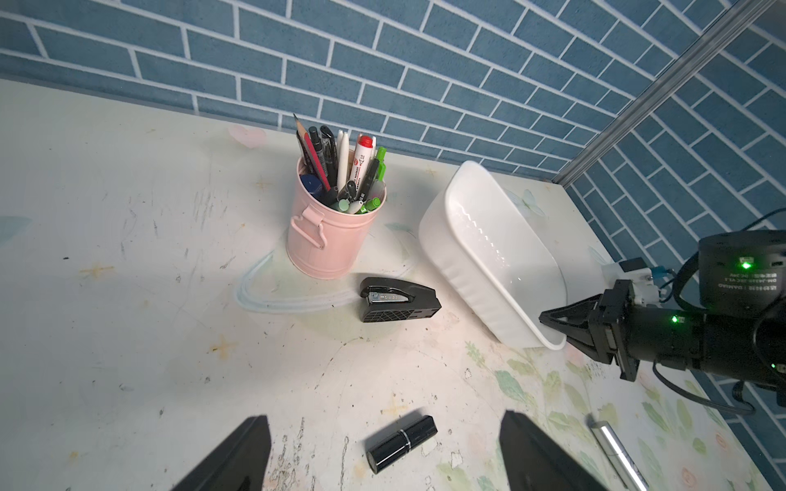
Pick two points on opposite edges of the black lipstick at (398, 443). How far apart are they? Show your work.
Actual size ≈ 7.6 cm
Opposite edges: (369, 463), (434, 420)
Size in the image = √((434 − 369)² + (463 − 420)²) = 78 px
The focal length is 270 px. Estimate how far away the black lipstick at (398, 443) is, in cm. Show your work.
Distance = focal length × actual size ÷ size in the image = 270 × 7.6 ÷ 78 = 26.3 cm
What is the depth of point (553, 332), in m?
0.365
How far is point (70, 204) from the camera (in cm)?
28.5
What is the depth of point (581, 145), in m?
0.710
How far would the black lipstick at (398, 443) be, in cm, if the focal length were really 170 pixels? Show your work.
Distance = focal length × actual size ÷ size in the image = 170 × 7.6 ÷ 78 = 16.6 cm
